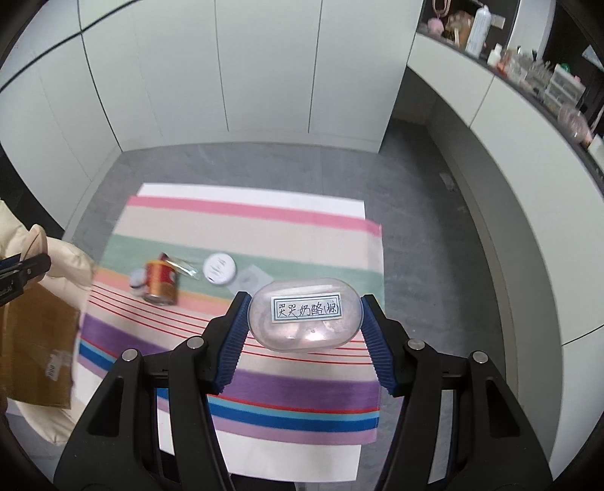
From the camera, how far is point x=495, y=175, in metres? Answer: 0.958 metres.
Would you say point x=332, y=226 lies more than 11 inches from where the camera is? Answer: Yes.
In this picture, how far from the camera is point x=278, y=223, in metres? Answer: 0.467 metres.
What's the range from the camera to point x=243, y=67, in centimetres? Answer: 92.0 centimetres.
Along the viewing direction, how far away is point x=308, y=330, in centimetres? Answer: 9.8 centimetres.
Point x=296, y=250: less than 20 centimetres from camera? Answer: No.
